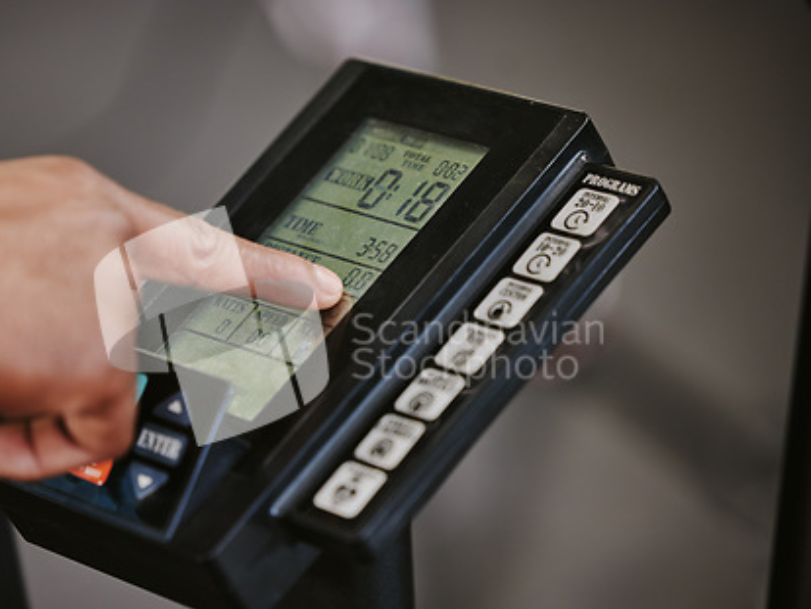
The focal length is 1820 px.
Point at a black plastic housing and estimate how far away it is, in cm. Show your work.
Position in the image: (429, 284)
Edges: (142, 584), (571, 114)
Size in pixels = sqrt((571 - 142)**2 + (584 - 114)**2) = 636 px
True size ~ 20.3 cm
Depth = focal length * true size / size in pixels = 1820 * 20.3 / 636 = 58.1 cm
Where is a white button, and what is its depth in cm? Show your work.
Position in the image: (349, 490)
Edges: (320, 508), (381, 470)
Size in pixels = sqrt((381 - 320)**2 + (508 - 470)**2) = 72 px
True size ~ 2.2 cm
Depth = focal length * true size / size in pixels = 1820 * 2.2 / 72 = 55.6 cm
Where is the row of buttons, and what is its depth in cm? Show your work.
Position in the image: (463, 357)
Edges: (330, 510), (604, 192)
Size in pixels = sqrt((604 - 330)**2 + (510 - 192)**2) = 420 px
True size ~ 13.2 cm
Depth = focal length * true size / size in pixels = 1820 * 13.2 / 420 = 57.2 cm
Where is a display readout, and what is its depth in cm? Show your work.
Position in the image: (335, 241)
Edges: (214, 374), (437, 136)
Size in pixels = sqrt((437 - 214)**2 + (374 - 136)**2) = 326 px
True size ~ 11.2 cm
Depth = focal length * true size / size in pixels = 1820 * 11.2 / 326 = 62.5 cm
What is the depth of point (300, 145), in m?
0.666
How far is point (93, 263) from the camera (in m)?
0.556
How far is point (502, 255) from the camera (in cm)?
59.7
